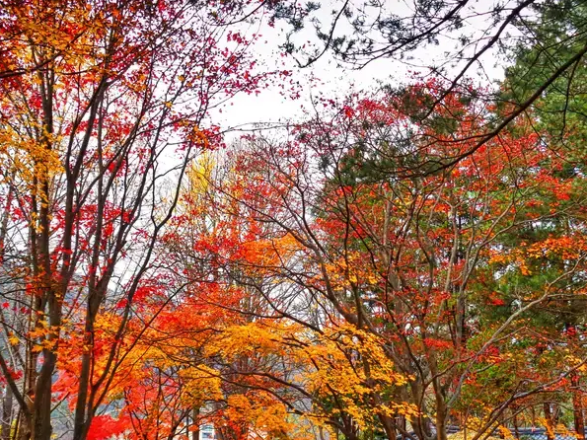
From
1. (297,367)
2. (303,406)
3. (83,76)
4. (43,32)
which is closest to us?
(43,32)

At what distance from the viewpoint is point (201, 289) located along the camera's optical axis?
1543 cm

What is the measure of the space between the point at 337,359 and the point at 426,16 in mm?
8789

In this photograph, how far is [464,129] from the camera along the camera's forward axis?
6.85 meters

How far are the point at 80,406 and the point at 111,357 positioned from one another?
35.5 inches

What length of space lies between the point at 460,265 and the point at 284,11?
11.1m

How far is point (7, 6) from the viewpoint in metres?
6.57

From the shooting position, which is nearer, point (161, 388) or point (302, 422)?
point (161, 388)

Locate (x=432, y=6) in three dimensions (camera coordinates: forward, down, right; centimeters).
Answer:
(435, -164, 108)

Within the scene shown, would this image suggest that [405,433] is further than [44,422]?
Yes

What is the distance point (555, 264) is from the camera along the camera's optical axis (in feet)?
56.8

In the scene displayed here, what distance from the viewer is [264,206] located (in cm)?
1357

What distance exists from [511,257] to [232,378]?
29.0 ft

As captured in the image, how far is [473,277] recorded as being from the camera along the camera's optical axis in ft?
53.2

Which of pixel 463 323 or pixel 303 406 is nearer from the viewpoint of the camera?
pixel 463 323

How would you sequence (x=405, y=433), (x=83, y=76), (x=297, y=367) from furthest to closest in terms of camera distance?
1. (x=297, y=367)
2. (x=405, y=433)
3. (x=83, y=76)

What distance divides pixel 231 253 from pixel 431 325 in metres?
5.62

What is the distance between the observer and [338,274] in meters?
12.8

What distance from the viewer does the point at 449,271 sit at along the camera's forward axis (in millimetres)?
12291

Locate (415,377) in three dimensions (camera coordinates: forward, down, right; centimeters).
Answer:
(1178, 337, 263)

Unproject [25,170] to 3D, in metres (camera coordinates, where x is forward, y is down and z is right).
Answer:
(8.72, -0.73, -3.99)

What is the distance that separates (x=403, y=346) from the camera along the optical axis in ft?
43.4

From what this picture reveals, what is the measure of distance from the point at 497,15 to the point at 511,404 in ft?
37.7
